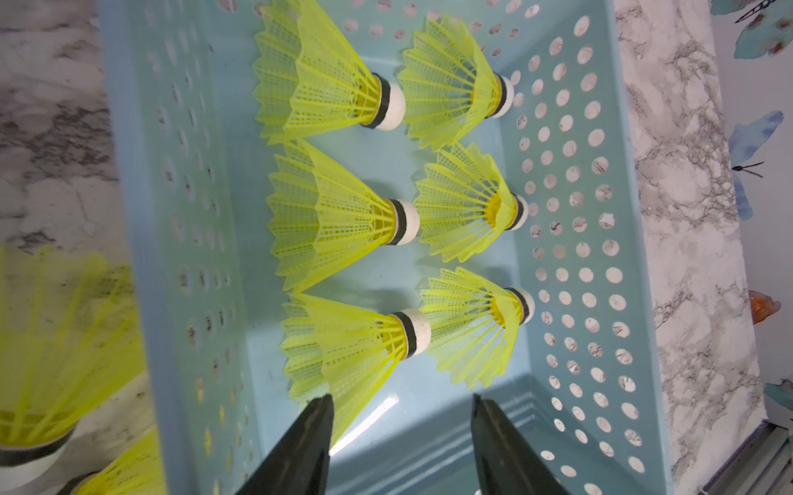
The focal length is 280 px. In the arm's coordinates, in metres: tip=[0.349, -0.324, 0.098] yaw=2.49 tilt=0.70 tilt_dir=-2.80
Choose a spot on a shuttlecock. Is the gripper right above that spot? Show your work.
Shuttlecock: pixel (455, 93)
Where the gripper would land: (362, 371)
Offset right in the image ≈ 0.059 m
Offset up in the image ≈ 0.150 m
Image right, in the arm's axes = (cos(yaw), sin(yaw)) = (cos(2.49), sin(2.49)) = (-0.795, 0.606)
Image up, in the arm's axes = (-sin(yaw), cos(yaw)) = (-0.606, -0.795)
Move = offset right × image right + offset up × image up = 0.059 × (-0.795, 0.606) + 0.150 × (-0.606, -0.795) = (-0.138, -0.083) m
New position = tip + move = (0.349, -0.324) + (-0.138, -0.083) = (0.211, -0.407) m
Length of the move = √((-0.138)² + (-0.083)²) = 0.161 m
Lined up (within 0.02 m)? 0.161 ≥ 0.02, so no
